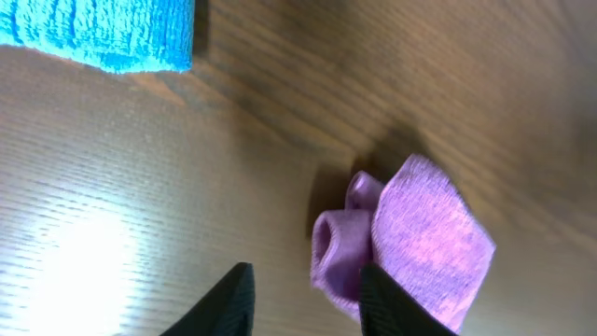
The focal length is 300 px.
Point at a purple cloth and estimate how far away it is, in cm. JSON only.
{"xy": [405, 227], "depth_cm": 21.4}
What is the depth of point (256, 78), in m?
0.212
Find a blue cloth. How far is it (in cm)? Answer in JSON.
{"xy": [123, 36], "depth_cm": 14.1}
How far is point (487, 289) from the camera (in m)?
0.323
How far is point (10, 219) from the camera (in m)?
0.174
